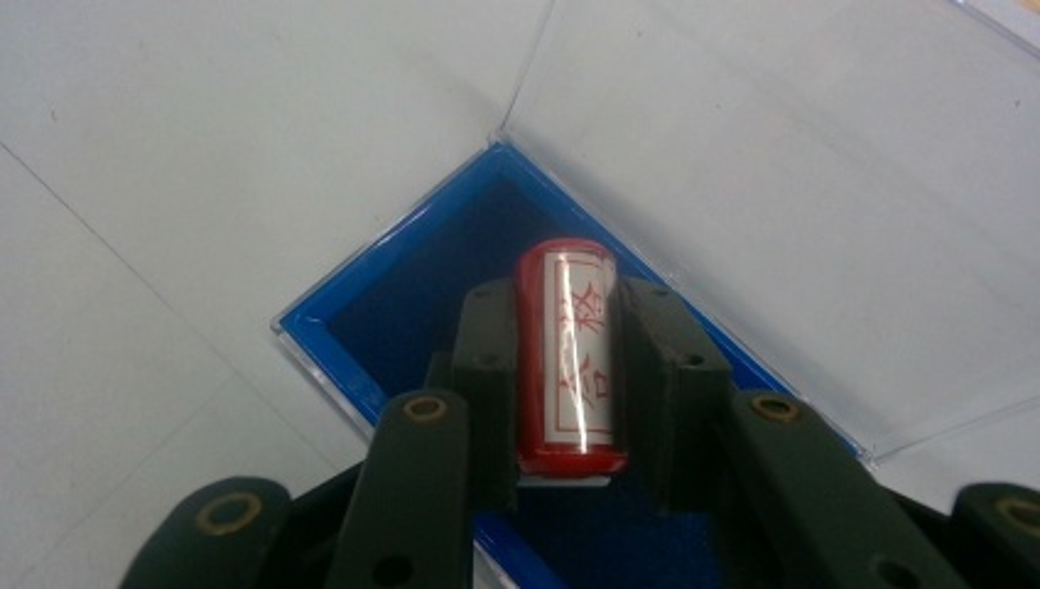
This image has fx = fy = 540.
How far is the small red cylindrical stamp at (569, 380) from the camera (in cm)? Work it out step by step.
Real size ~ 4.2 cm
Opposite edges: (568, 239), (571, 477)
Size in the image = sqrt((571 - 568)**2 + (477 - 239)**2) = 238 px
Distance from the camera = focal length * real size / size in the image = 540 * 4.2 / 238 = 9.5 cm
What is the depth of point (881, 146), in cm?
18.6
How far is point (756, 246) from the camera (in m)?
0.171
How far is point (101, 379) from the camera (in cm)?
14.6
